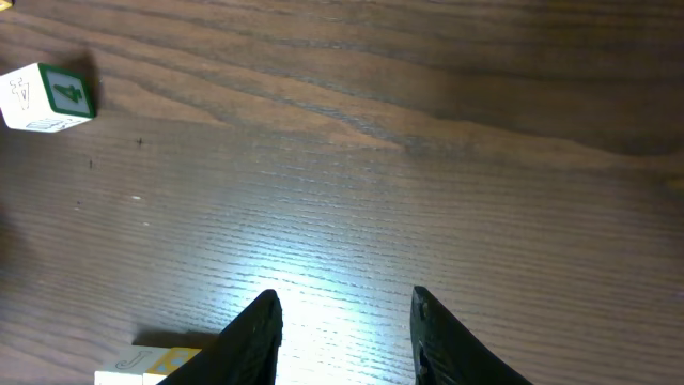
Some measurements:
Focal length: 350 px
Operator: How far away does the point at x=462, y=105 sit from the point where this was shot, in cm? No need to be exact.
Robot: Roughly 19 centimetres from the viewpoint.
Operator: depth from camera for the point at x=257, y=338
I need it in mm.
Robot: Estimated at 70 millimetres.
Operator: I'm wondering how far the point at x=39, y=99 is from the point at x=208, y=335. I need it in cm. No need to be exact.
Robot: About 17 centimetres, straight-line.
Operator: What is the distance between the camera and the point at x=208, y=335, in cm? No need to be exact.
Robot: 22 centimetres or so.
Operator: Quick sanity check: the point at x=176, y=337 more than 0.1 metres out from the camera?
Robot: Yes
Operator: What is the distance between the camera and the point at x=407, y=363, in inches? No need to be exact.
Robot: It's roughly 8 inches from the lens.
